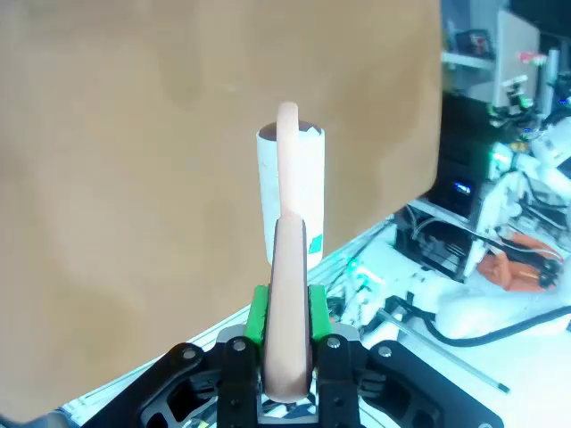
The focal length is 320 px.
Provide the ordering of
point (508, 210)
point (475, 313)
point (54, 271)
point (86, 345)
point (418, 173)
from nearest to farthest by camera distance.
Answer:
point (54, 271)
point (86, 345)
point (475, 313)
point (418, 173)
point (508, 210)

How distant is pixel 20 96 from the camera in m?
0.239

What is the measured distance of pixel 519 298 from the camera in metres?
0.624

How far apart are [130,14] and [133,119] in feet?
0.411

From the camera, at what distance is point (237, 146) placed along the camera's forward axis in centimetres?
44.1

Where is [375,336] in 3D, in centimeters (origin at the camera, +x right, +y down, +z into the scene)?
(35.4, 46.2, 117.9)

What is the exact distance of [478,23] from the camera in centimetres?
221.5

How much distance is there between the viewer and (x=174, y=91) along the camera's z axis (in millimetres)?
353

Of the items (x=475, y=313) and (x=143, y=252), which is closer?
(x=143, y=252)

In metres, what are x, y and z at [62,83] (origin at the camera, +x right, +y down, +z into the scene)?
(-0.238, -0.145, 0.266)

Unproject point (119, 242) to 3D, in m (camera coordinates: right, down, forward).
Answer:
(-0.216, 0.032, 0.385)

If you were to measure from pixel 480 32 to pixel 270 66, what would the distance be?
6.630ft

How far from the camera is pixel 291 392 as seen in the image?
9.7 centimetres

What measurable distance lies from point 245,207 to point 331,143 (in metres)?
0.193

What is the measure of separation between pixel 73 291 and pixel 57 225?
0.323 ft

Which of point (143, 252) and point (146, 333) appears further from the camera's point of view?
point (146, 333)

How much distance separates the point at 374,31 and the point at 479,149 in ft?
4.344

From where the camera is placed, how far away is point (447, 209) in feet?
6.807

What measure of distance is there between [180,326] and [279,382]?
0.454 meters

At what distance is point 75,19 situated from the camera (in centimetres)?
24.2

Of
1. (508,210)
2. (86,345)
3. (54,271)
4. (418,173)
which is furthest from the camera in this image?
(508,210)

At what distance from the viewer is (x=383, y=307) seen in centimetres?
116.9

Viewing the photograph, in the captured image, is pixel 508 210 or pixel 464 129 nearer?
pixel 464 129
